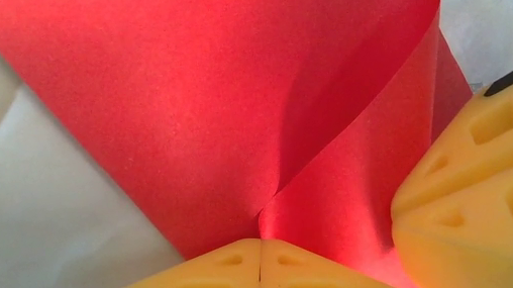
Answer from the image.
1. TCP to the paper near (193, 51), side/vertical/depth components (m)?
left 0.015 / up 0.047 / forward 0.013
